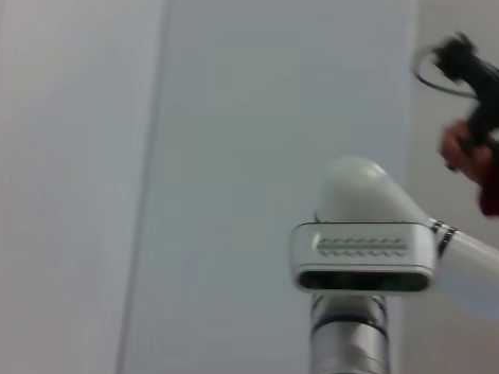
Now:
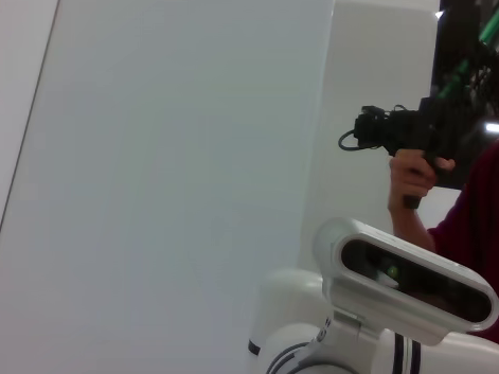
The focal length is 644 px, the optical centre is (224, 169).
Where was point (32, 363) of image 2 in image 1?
[172, 366]
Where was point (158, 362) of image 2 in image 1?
[281, 361]
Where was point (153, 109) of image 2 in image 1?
[255, 133]
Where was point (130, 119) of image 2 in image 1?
[236, 144]
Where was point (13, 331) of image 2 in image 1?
[154, 338]
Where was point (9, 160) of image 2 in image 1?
[136, 191]
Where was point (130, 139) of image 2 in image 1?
[238, 162]
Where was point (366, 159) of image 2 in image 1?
hidden
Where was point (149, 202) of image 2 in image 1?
[260, 218]
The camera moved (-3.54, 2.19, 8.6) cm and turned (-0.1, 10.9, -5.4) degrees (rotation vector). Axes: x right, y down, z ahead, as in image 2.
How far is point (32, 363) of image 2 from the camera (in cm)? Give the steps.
In image 1: (172, 366)
Lens distortion: small
Corrected for the turn = (172, 366) rotated by (0.1, -10.9, 5.4) degrees = (26, 360)
Parallax in x = 26 − 32 = -6 px, too small to triangulate
Estimated depth ≈ 80.3 cm
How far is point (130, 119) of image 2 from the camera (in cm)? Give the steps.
In image 1: (236, 144)
Lens distortion: small
Corrected for the turn = (236, 144) rotated by (0.1, -10.9, 5.4) degrees = (115, 138)
Parallax in y = 138 − 119 = 19 px
Pixels from centre = 138 − 169 = -31 px
Depth = (focal length × move down − pixels from centre × move ahead) ÷ parallax = (644 × 2.19 − (-31) × 8.6) ÷ 19 = (1410.36 − (-266.6)) ÷ 19 = 1676.96 ÷ 19 = 88.3 cm
